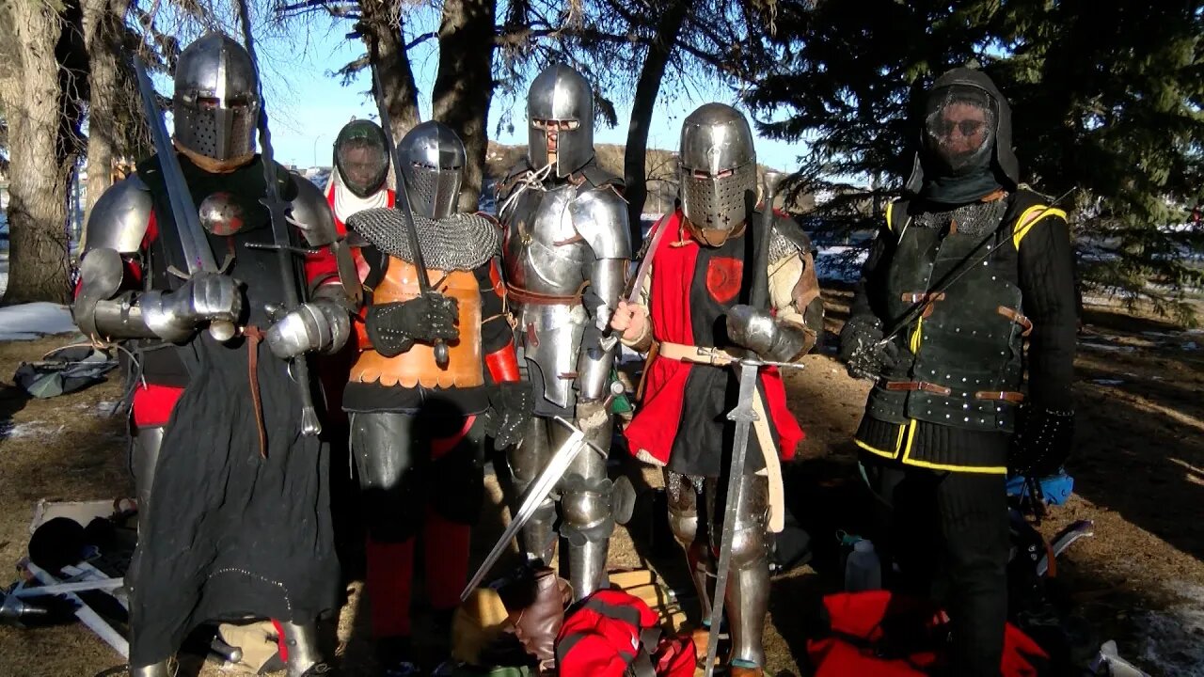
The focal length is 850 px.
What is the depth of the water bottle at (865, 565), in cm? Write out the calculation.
Edges: (863, 538), (863, 591)
True size ~ 23.6 cm
Size in pixels = 591 - 538 = 53 px
Distance from the camera = focal length * true size / size in pixels = 850 * 23.6 / 53 = 378.5 cm
